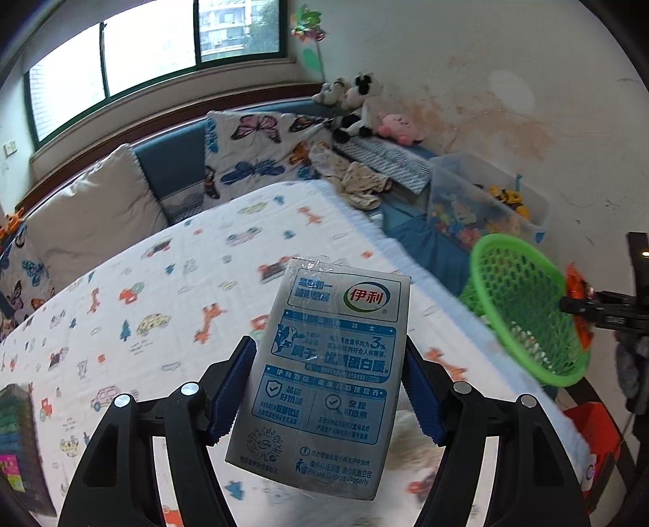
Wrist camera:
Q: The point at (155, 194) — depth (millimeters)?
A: 850 millimeters
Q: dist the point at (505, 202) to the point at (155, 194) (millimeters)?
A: 1299 millimeters
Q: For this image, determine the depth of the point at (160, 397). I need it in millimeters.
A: 189 millimeters
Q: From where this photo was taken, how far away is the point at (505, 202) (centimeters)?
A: 57.9 centimeters
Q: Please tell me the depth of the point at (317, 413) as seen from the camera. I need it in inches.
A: 3.4 inches
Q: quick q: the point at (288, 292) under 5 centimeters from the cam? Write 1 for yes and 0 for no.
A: 0
